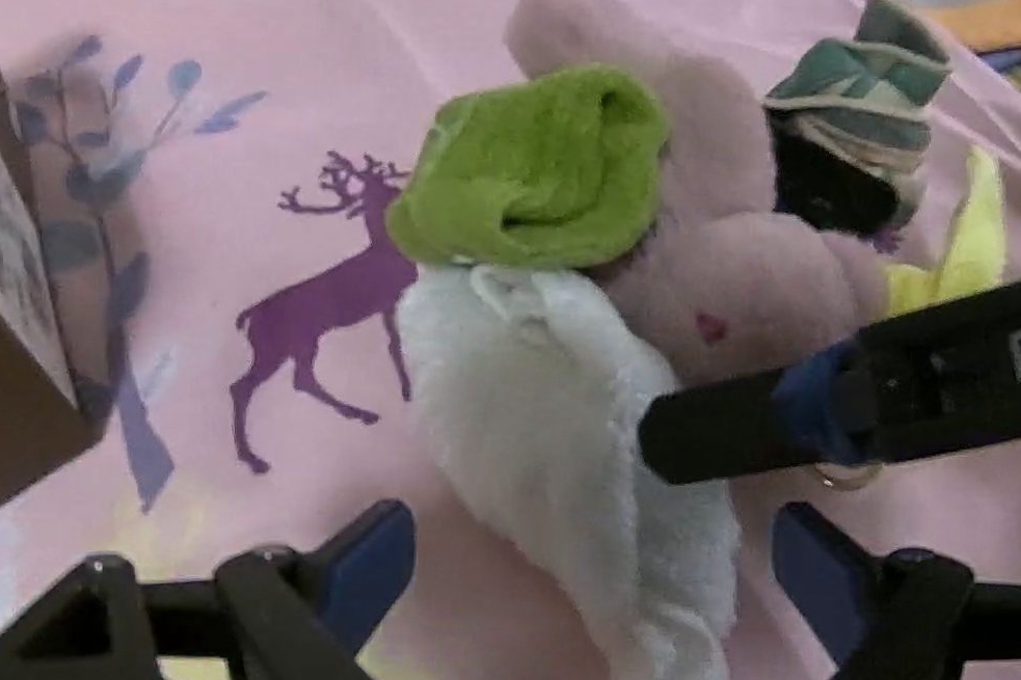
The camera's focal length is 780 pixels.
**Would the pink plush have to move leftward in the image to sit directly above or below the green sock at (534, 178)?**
Yes

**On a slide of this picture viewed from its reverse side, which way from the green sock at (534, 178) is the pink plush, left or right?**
Left

